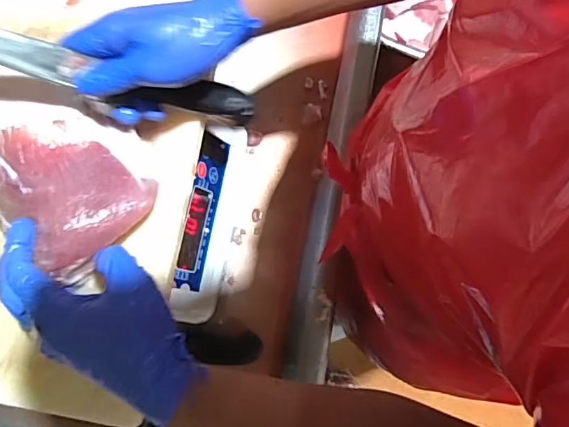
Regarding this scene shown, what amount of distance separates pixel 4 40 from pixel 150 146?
0.468 feet

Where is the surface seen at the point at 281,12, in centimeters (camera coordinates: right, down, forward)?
(-0.3, -14.7, 34.4)

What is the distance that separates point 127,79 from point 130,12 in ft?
0.159

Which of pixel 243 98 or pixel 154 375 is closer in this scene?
pixel 154 375

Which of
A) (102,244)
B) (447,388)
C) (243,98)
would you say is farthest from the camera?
(447,388)

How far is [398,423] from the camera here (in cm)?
35.6

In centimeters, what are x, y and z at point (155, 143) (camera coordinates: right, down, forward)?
(-11.5, -6.3, 42.7)

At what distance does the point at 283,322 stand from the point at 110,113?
1.097 ft

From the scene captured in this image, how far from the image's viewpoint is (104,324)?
1.063ft

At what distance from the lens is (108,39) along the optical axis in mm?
333

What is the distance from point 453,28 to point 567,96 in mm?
106

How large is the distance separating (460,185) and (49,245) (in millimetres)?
283

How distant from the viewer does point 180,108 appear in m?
0.402

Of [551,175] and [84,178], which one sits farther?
[84,178]

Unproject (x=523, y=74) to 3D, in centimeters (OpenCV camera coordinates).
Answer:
(9.5, -5.6, 19.3)

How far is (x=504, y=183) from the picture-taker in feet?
0.649

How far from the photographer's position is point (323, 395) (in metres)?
0.358

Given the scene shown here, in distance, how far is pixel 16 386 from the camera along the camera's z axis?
0.395 meters

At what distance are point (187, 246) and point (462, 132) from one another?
0.348 metres

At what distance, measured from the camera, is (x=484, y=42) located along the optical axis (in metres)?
0.222

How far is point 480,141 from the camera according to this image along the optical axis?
0.692 feet

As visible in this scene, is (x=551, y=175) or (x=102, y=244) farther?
(x=102, y=244)

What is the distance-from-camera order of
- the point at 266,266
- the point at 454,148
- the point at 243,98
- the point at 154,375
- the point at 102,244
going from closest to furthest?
the point at 454,148, the point at 154,375, the point at 102,244, the point at 243,98, the point at 266,266
